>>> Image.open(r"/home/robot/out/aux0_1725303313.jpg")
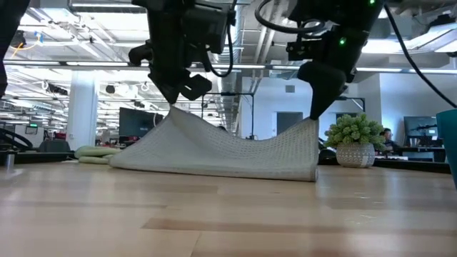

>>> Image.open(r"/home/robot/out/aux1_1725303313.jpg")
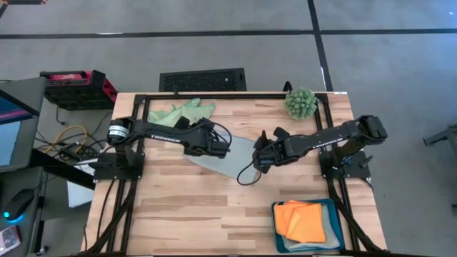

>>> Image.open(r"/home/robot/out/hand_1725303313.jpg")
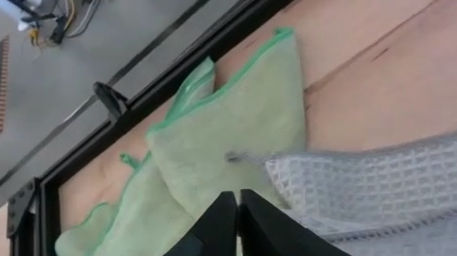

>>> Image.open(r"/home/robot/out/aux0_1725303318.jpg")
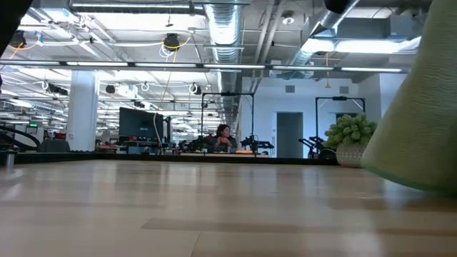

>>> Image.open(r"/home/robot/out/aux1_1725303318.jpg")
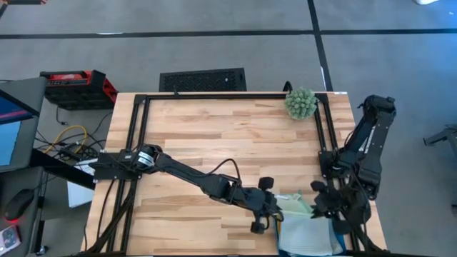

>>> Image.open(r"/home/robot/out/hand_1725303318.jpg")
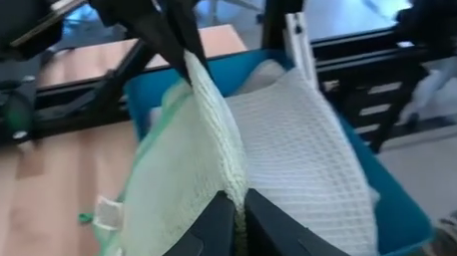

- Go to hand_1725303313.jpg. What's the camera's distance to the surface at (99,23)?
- 2353 mm
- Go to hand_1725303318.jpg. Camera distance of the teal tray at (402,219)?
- 260 mm
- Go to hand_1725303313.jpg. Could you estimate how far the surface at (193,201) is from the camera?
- 246 mm
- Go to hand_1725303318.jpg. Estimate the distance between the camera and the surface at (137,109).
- 348 mm
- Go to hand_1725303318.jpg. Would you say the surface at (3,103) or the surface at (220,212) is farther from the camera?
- the surface at (3,103)
